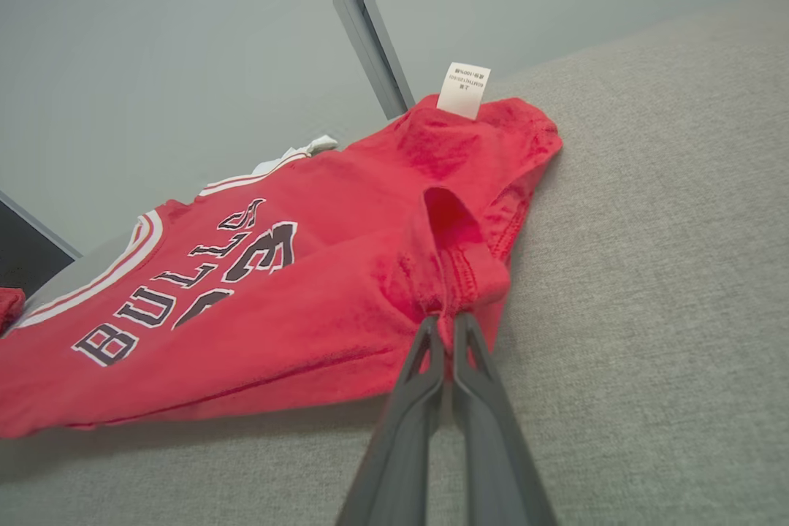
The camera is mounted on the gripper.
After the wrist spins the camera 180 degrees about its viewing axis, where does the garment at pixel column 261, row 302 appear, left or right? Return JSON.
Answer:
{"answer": "right"}
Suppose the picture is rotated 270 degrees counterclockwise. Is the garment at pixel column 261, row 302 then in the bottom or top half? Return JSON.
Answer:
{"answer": "top"}
